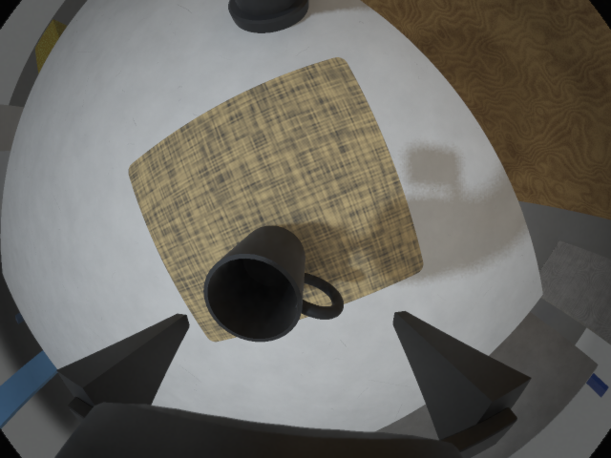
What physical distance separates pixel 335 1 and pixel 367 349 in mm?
427

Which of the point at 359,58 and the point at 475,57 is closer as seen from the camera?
the point at 359,58

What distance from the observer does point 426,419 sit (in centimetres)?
34.1

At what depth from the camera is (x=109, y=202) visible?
22.0 cm

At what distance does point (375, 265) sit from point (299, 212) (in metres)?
0.096

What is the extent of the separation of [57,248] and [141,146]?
30.3 cm

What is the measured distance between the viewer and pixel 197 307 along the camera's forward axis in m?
0.243

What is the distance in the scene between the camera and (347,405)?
276 millimetres

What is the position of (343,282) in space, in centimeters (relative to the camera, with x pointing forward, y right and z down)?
(23.1, 3.9, 5.6)

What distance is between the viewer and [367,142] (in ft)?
0.662

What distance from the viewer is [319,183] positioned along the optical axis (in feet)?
0.693

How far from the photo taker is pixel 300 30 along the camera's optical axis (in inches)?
7.00

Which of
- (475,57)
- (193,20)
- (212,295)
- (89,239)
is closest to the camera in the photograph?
(212,295)

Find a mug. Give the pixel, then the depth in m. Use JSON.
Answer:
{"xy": [264, 290], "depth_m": 0.218}

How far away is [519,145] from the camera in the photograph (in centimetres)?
33.0

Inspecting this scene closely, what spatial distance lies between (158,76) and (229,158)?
0.500 feet

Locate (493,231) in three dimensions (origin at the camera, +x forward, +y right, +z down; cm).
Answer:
(21.7, 23.6, 0.3)

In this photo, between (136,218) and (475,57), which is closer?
(136,218)
